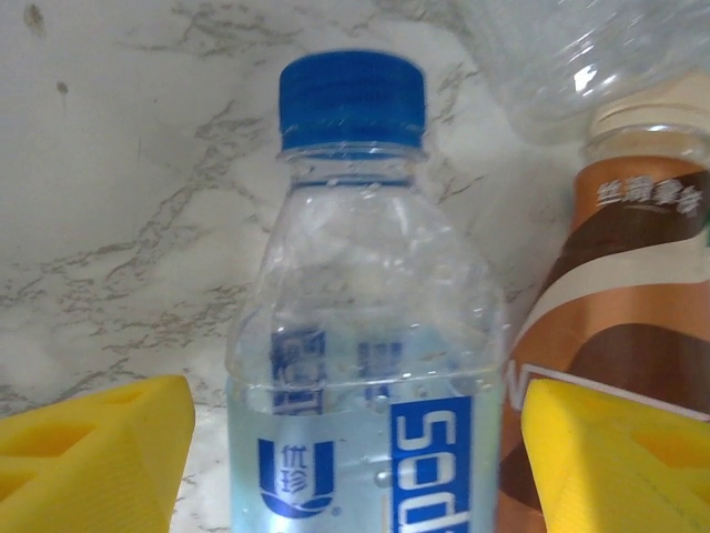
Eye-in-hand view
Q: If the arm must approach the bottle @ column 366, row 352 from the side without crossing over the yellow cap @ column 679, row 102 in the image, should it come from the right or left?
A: left
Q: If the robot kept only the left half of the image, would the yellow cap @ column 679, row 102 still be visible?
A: no
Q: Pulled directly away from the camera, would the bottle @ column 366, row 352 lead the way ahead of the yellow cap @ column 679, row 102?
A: no
